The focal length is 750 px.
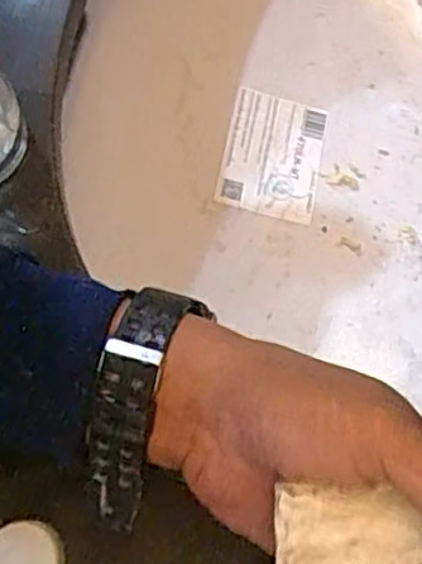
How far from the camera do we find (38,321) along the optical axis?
0.328 metres

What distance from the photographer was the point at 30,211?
0.389 metres

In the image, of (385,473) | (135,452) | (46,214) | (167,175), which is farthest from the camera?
(167,175)

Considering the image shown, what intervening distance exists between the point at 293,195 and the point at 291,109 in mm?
73

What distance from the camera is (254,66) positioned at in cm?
59.1

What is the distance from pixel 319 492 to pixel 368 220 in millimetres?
329

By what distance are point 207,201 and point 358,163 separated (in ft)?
0.411

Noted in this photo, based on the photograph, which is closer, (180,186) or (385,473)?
(385,473)

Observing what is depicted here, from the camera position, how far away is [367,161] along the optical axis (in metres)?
0.575

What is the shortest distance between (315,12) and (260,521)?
0.437 meters

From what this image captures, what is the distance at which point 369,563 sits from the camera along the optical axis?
0.253m

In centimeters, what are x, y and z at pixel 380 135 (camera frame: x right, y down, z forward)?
(13.5, -11.6, 57.9)

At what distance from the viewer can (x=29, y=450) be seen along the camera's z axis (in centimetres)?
34.1

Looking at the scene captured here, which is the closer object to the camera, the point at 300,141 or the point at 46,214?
the point at 46,214

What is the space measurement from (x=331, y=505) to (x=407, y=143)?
1.258 feet

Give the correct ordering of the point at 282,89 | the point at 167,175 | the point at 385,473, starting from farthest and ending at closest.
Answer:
the point at 282,89 → the point at 167,175 → the point at 385,473

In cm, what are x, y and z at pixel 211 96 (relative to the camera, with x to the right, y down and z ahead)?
(0.0, -14.1, 56.1)

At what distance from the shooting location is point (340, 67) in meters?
0.593

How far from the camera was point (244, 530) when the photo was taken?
297 millimetres

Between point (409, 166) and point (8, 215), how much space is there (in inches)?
12.85

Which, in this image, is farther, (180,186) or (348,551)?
(180,186)

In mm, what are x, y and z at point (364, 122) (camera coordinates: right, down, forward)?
(123, -128, 584)

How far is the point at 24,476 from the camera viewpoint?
34.2 cm
